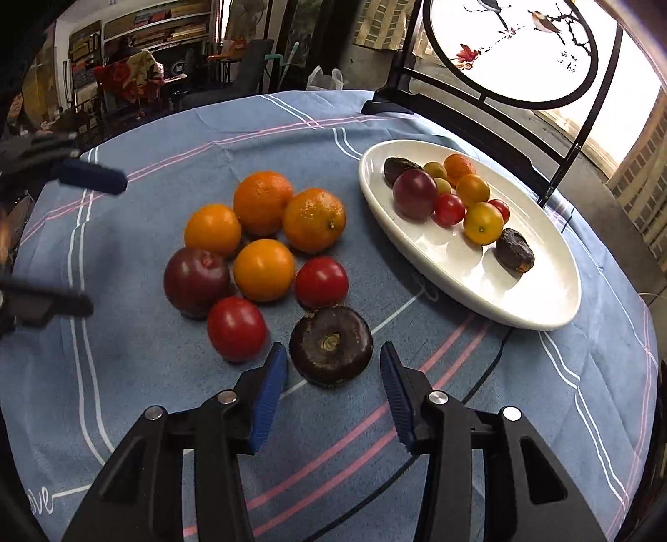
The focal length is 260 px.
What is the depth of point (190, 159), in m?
0.23
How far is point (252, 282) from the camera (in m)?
0.13
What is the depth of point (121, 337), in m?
0.12
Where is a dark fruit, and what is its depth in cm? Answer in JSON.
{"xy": [329, 341], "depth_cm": 12.3}
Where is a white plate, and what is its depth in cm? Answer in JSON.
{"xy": [542, 298], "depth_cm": 17.9}
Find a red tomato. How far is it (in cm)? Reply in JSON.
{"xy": [320, 283], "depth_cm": 13.9}
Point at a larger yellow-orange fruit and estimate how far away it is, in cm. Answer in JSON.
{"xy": [262, 196], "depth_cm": 15.3}
